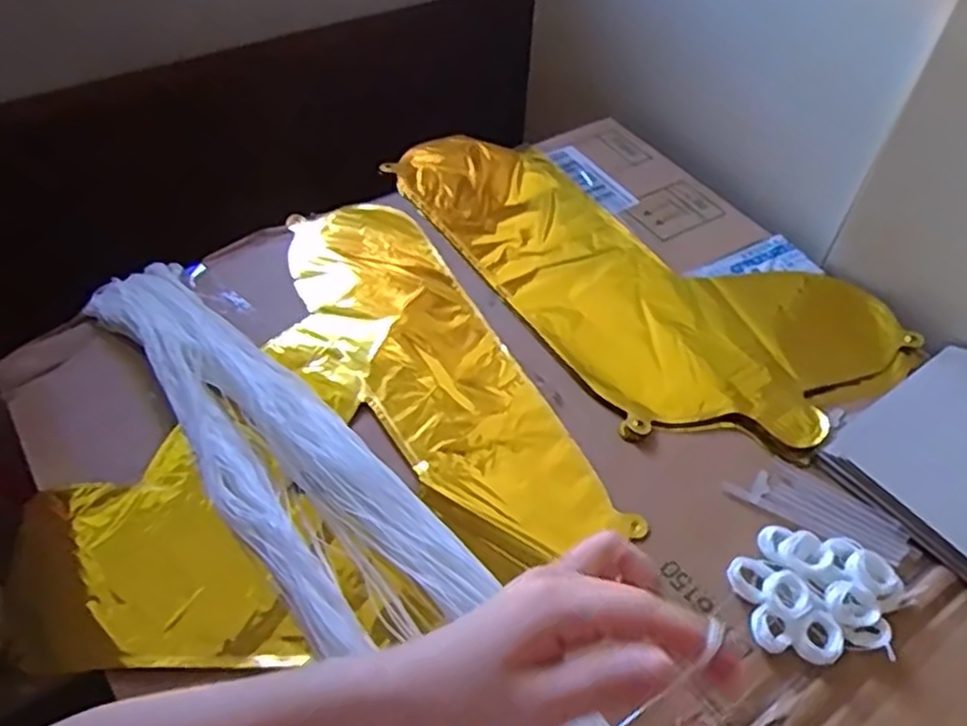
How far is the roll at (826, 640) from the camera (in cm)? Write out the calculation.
Endpoints: (817, 609), (817, 665)
Real size: about 3.0 cm
Size in pixels = 665 - 609 = 56 px
Focal length: about 760 px
Depth = focal length * real size / size in pixels = 760 * 3.0 / 56 = 40.7 cm
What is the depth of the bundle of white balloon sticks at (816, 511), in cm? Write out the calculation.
Endpoints: (726, 482), (901, 561)
Real size: about 11.8 cm
Size in pixels = sqrt((901 - 726)^2 + (561 - 482)^2) = 192 px
Depth = focal length * real size / size in pixels = 760 * 11.8 / 192 = 46.7 cm
